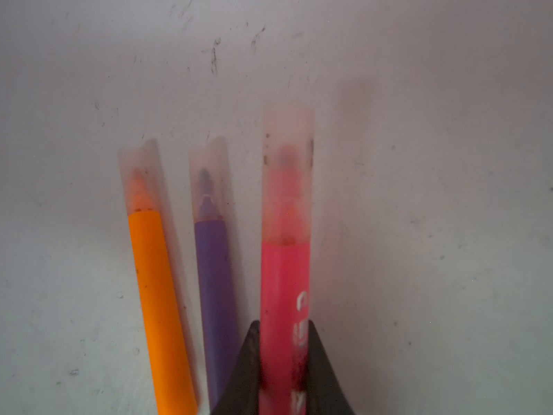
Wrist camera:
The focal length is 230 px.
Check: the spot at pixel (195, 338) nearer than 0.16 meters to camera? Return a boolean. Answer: true
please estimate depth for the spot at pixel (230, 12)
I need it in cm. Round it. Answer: It's roughly 14 centimeters from the lens.
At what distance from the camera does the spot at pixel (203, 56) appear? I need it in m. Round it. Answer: Somewhere near 0.14 meters.
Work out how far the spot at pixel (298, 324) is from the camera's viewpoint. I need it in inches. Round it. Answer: Close to 3 inches.
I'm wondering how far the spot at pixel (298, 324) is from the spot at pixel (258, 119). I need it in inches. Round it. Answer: Straight line: 4 inches.
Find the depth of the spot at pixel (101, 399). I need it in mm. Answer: It's about 123 millimeters away.
